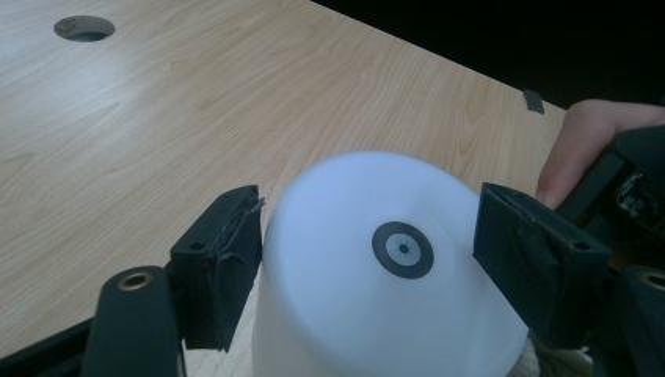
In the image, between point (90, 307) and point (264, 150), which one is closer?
point (90, 307)

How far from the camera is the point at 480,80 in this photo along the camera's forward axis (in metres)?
0.435

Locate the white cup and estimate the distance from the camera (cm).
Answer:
(392, 275), 8.6 cm

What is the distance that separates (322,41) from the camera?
1.344 ft

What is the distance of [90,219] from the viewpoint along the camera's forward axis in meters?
0.211

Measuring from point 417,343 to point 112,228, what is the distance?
20.6 centimetres

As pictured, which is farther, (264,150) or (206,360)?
(264,150)

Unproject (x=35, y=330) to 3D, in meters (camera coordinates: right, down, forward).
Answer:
(-0.149, 0.071, 0.169)

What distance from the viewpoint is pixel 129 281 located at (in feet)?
0.216

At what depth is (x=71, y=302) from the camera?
180mm

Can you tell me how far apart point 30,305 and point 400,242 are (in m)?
0.199

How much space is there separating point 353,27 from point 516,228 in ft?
1.418

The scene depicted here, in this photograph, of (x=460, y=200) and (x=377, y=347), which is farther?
(x=460, y=200)

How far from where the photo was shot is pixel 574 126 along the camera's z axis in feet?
0.498

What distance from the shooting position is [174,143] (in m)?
0.263

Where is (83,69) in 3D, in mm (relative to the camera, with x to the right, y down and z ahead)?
(-215, -103, 292)

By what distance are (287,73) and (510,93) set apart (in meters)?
0.284

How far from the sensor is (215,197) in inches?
9.49
